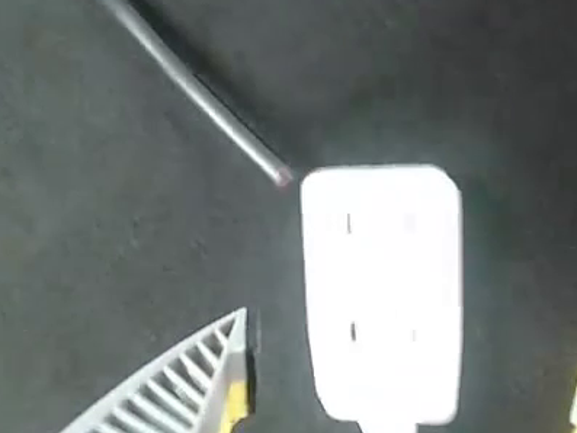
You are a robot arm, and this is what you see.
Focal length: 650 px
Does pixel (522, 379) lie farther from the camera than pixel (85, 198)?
No.
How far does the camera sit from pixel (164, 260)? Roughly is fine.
8 inches.
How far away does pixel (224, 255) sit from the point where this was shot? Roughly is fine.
7 inches.
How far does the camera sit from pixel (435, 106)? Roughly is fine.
7 inches.
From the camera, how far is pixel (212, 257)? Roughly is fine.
7 inches.
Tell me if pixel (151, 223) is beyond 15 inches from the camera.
No.
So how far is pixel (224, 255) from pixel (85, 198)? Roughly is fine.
2 inches.
